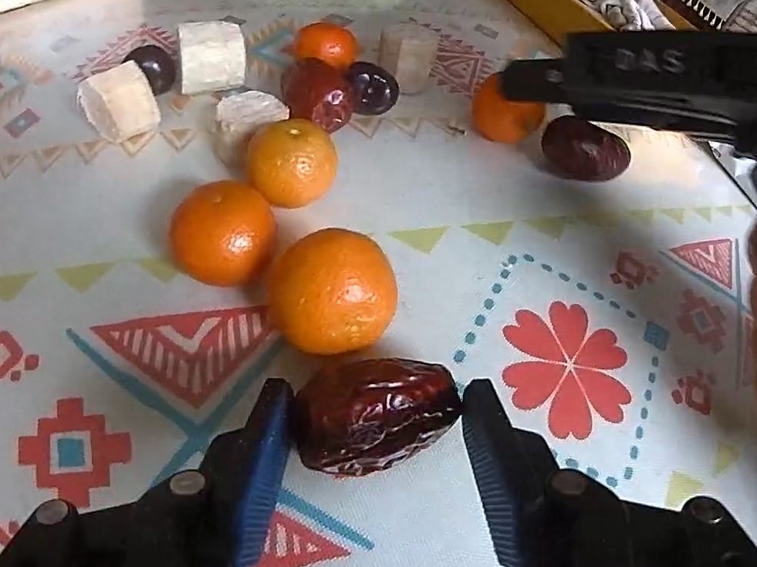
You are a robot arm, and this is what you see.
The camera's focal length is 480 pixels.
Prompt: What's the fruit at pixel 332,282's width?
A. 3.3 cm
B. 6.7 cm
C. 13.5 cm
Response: A

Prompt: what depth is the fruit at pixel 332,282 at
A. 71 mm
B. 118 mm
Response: B

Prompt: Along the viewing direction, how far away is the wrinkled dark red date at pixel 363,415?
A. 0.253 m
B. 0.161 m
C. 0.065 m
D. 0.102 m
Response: D

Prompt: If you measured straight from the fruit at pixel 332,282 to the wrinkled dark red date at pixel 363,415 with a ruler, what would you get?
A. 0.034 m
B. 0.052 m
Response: A

